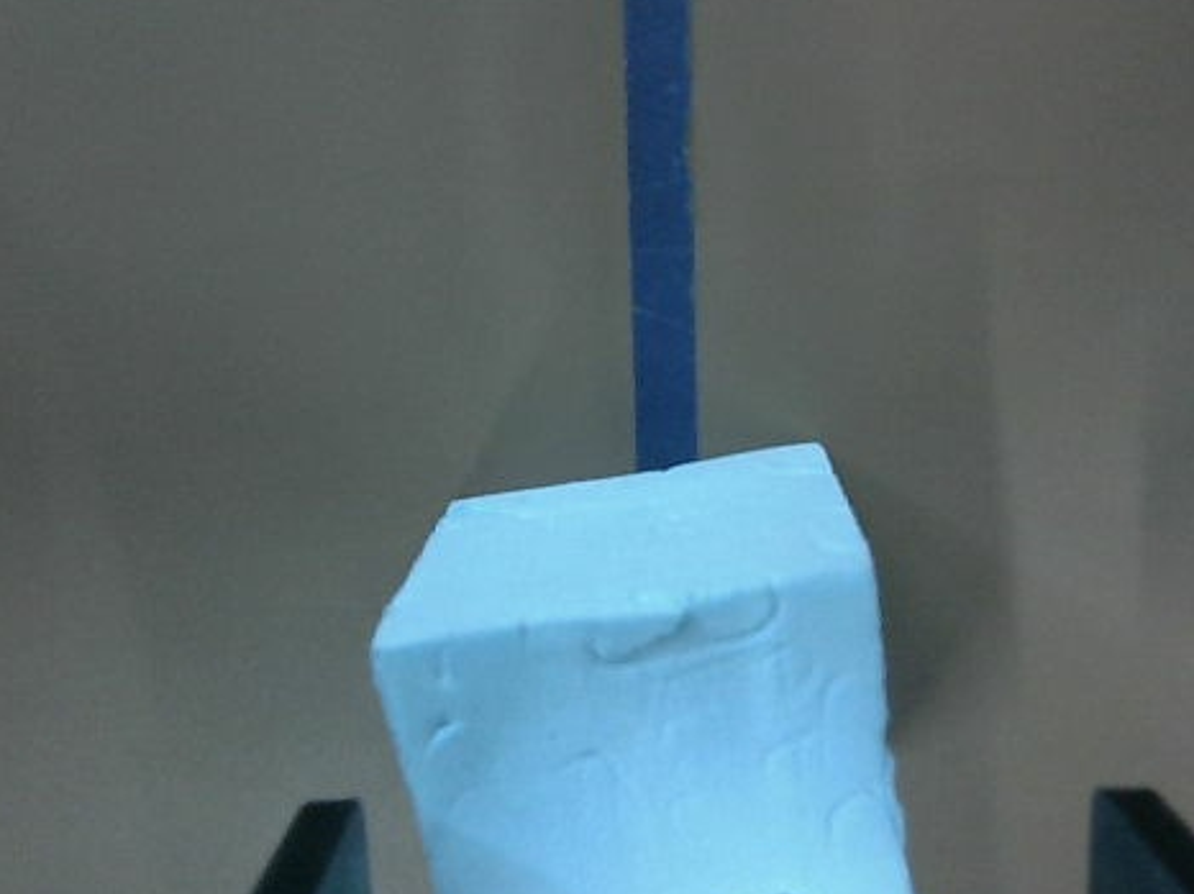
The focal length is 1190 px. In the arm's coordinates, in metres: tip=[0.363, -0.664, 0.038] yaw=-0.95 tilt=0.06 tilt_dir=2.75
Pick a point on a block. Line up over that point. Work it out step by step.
Block: pixel (631, 667)
Where the gripper would land: (720, 820)
Error right in the picture ≈ -0.011 m
Error up in the picture ≈ 0.030 m
Picture right, in the arm's axes = (cos(yaw), sin(yaw)) = (cos(-0.95), sin(-0.95)) = (0.582, -0.813)
Picture up, in the arm's axes = (-sin(yaw), cos(yaw)) = (0.813, 0.582)
Move = error right × picture right + error up × picture up = -0.011 × (0.582, -0.813) + 0.030 × (0.813, 0.582) = (0.018, 0.026) m
Target = tip + move = (0.363, -0.664) + (0.018, 0.026) = (0.381, -0.638) m
Length of the move = √(0.018² + 0.026²) = 0.032 m
Lined up already (within 0.02 m)? 0.032 ≥ 0.02, so no
